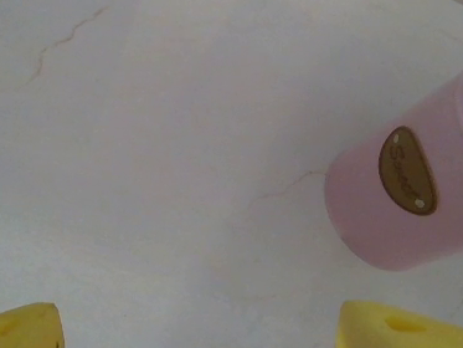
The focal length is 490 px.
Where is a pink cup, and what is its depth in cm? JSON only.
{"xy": [441, 183], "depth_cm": 28.3}
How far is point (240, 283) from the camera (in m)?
0.33
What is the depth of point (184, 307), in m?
0.31
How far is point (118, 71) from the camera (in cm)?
36.7
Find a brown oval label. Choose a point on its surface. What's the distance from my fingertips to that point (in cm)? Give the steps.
Where the fingertips would meet: pixel (200, 326), depth ≈ 9.4 cm
Brown oval label: pixel (405, 170), depth ≈ 30.3 cm
Ahead = object depth − fingertip depth = 30.3 − 9.4 = 20.9 cm
Right of the fingertips ≈ 13.1 cm
Down from the fingertips ≈ -1.9 cm
Distance = √(ahead² + right² + down²) = √(20.9² + 13.1² + (-1.9)²) = 24.7 cm
